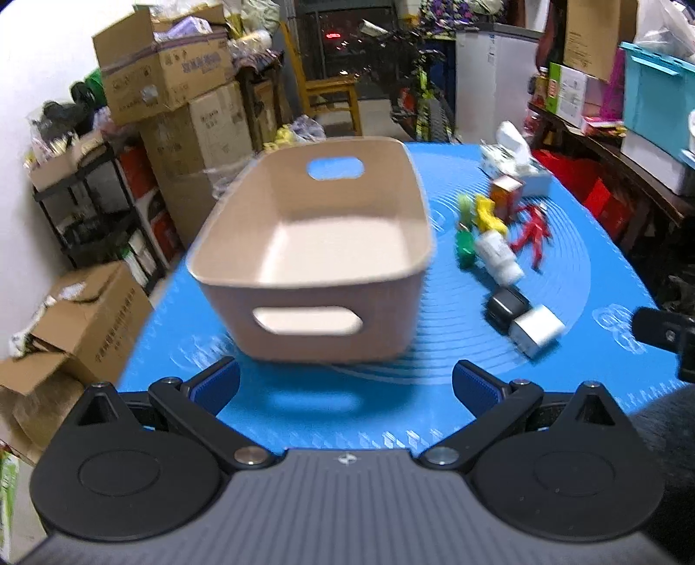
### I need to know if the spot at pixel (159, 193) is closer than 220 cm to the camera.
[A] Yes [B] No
A

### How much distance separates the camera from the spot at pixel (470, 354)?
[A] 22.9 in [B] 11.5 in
B

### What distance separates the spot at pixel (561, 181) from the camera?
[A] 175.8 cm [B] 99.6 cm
B

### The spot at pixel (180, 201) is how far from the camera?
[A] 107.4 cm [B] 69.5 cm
A

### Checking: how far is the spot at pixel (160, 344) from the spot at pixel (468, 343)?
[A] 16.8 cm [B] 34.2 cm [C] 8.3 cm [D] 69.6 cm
B

